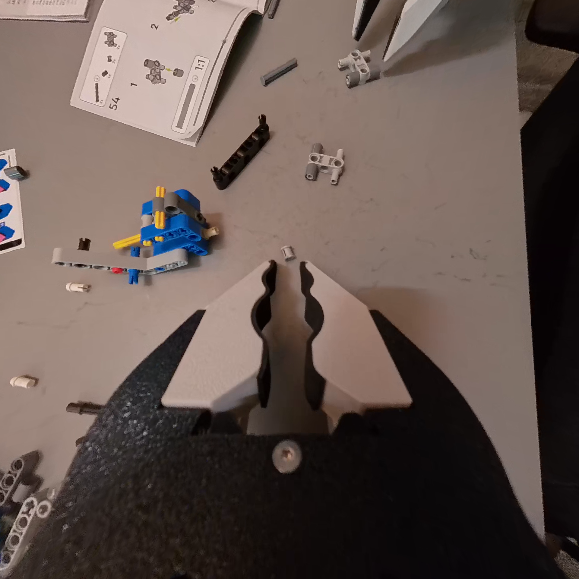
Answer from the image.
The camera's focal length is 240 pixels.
With the spot at [19, 445] set to zero depth, the spot at [494, 132] sits at 3.5 cm.
From the lens, the spot at [264, 101] is about 18.0 cm away.
The spot at [337, 19] has a depth from the camera of 19.4 cm.
Judging by eye, the spot at [428, 145] is 17.0 cm from the camera.
The camera depth at the spot at [201, 443] is 5.2 cm.
